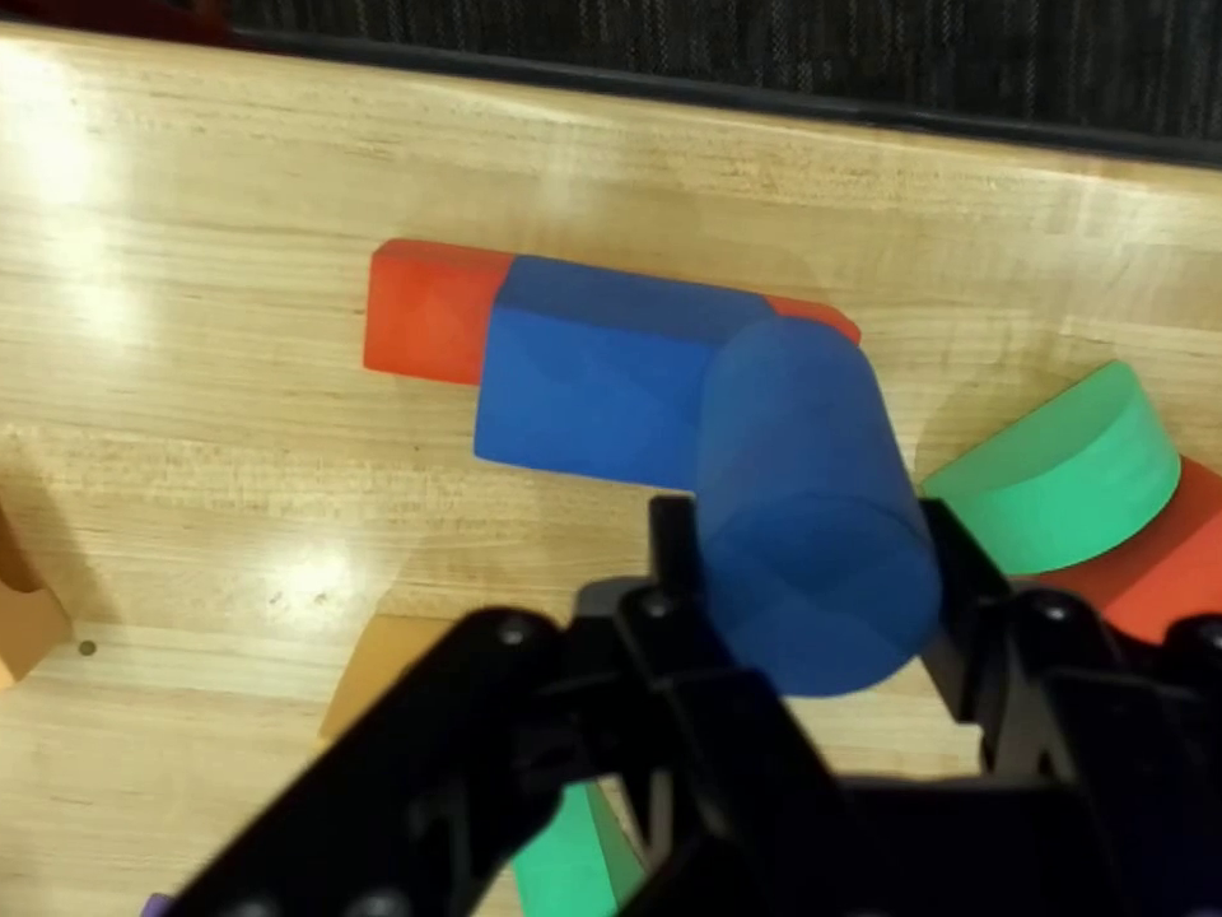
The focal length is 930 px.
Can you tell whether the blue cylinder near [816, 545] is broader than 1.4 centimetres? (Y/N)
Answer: Y
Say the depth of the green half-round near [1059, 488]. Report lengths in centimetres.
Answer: around 29.9 centimetres
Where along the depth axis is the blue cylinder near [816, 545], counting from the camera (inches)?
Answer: around 5.5 inches
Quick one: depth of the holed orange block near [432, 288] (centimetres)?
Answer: around 26.9 centimetres
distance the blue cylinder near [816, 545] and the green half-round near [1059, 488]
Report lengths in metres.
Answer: around 0.193 metres
